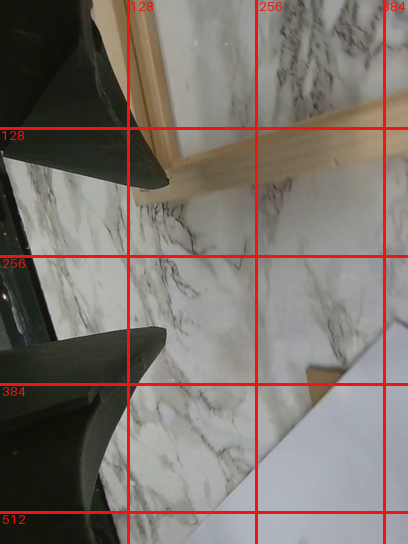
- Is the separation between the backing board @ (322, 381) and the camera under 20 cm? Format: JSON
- {"result": true}
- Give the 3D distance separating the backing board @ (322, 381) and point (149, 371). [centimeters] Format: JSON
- {"result_cm": 13.9}
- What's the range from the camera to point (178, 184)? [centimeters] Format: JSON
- {"result_cm": 17.1}
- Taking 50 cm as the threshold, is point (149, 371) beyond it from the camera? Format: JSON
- {"result": false}
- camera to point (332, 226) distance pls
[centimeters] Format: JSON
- {"result_cm": 13.5}
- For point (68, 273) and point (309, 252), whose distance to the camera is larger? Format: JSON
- {"result": "point (68, 273)"}
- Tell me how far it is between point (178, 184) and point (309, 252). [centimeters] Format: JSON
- {"result_cm": 7.4}
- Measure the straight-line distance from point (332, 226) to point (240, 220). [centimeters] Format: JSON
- {"result_cm": 4.5}
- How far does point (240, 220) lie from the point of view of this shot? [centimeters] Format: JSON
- {"result_cm": 16.3}
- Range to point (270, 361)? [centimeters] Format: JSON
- {"result_cm": 17.4}
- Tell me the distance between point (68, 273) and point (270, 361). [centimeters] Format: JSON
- {"result_cm": 20.2}
